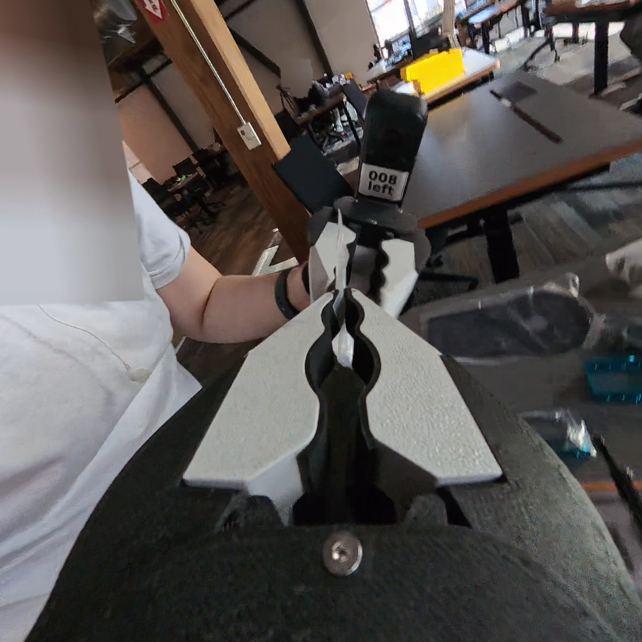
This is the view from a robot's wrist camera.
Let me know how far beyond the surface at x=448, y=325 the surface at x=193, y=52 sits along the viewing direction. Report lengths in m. 1.112 m
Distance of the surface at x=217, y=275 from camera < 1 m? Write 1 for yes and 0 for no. 1
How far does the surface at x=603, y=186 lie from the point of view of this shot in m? 1.812 m
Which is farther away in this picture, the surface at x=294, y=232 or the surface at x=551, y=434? The surface at x=294, y=232
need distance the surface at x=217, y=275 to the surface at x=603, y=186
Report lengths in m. 2.339 m
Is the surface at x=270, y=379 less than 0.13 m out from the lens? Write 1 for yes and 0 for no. 1
